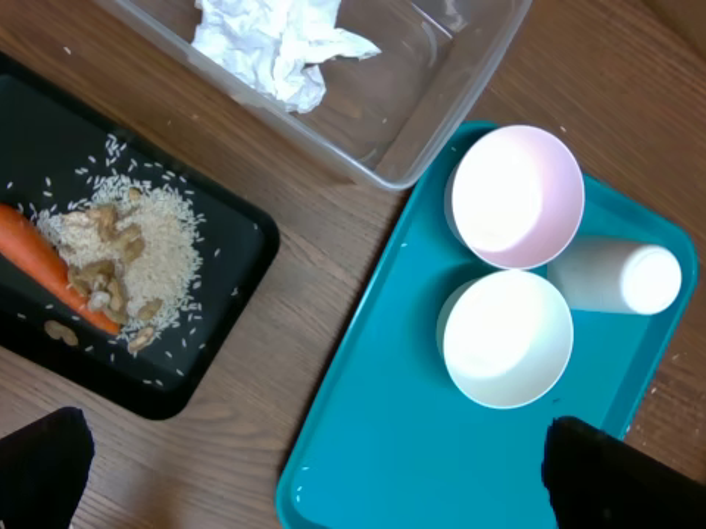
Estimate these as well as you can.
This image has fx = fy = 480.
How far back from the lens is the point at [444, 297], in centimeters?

The point at [444, 297] sits about 45.1cm away.

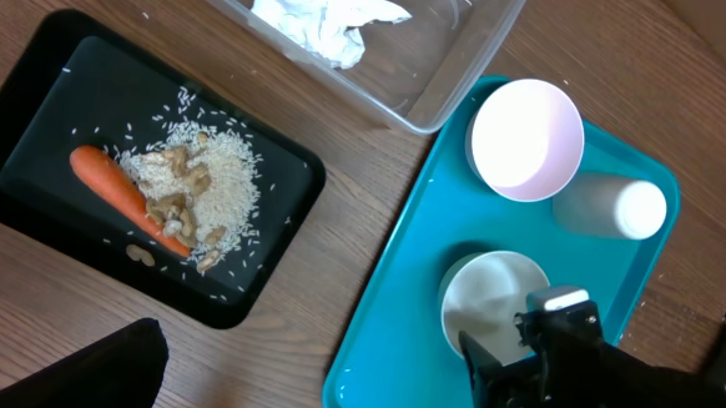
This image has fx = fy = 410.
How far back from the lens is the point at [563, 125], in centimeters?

The point at [563, 125] sits about 41.4cm away.

